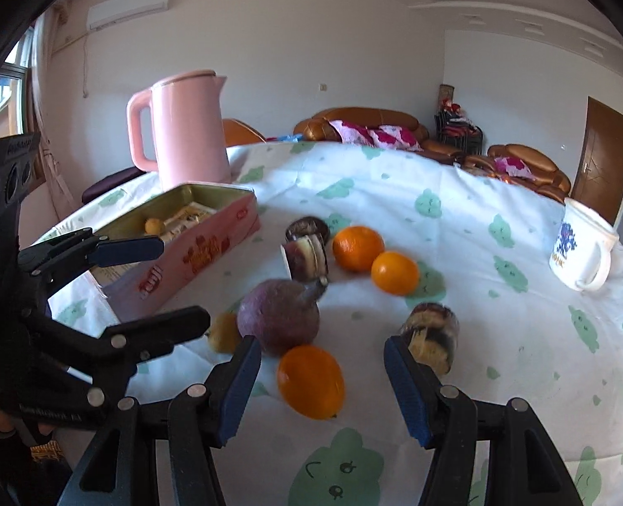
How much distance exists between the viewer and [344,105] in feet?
9.174

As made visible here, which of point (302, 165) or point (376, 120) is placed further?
point (376, 120)

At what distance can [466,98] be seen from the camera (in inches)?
123.25

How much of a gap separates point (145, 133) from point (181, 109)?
214.3 centimetres

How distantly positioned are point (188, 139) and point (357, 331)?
1.302ft

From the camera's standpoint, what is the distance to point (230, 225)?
25.9cm

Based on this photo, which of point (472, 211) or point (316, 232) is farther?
point (472, 211)

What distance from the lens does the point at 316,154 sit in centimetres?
44.8

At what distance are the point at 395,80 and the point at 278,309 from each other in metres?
3.970

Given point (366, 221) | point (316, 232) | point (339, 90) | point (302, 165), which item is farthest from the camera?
point (339, 90)

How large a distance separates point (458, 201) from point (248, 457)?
0.403 meters

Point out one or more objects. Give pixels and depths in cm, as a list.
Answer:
- orange [310, 382]: 11.3 cm
- brown striped fruit [433, 335]: 12.6 cm
- purple fruit [278, 316]: 13.3 cm
- tabletop [505, 341]: 15.1 cm

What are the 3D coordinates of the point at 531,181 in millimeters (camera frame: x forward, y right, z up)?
(2203, 2687, 971)

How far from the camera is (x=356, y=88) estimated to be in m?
2.736

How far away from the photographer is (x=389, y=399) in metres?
0.128

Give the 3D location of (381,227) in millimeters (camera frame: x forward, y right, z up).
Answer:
(303, 85, 32)

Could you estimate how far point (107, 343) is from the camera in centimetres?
7.1

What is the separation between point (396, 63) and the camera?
2.798 m
